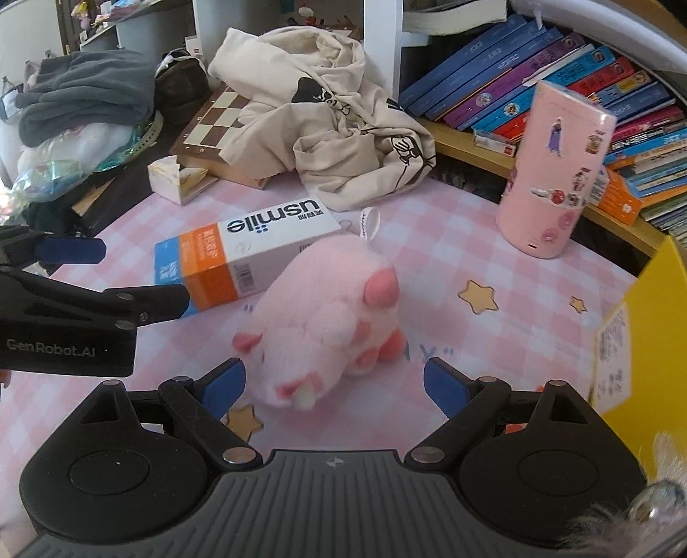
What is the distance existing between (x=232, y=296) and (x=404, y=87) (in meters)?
0.367

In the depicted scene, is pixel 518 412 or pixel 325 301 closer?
pixel 518 412

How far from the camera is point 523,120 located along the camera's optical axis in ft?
1.051

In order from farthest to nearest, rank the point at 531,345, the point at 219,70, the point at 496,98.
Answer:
1. the point at 496,98
2. the point at 219,70
3. the point at 531,345

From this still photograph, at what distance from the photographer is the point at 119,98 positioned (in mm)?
296

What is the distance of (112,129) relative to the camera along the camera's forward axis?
1.043ft

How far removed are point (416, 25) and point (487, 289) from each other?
0.309m

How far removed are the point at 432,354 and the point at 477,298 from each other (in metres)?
0.069

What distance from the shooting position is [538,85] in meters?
0.193

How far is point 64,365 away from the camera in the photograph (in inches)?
2.90

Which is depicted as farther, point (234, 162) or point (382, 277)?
point (234, 162)

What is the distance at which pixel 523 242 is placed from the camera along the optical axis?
27.3cm

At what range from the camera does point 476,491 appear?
0.043 metres

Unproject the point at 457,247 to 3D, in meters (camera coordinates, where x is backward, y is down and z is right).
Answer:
(-0.283, -0.036, 0.116)

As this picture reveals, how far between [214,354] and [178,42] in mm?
1009

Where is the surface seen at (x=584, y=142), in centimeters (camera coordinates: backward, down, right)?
(-18.0, -11.6, 20.3)

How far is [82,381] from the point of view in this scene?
0.623ft

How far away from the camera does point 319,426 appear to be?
0.181 m

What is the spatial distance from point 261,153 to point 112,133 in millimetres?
239

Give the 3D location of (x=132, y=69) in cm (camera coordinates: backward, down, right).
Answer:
(-30.7, -30.6, -28.3)

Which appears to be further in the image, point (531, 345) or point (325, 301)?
point (531, 345)

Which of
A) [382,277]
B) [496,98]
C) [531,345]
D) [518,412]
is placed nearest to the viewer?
[518,412]

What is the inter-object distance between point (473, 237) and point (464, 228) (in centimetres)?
1.4
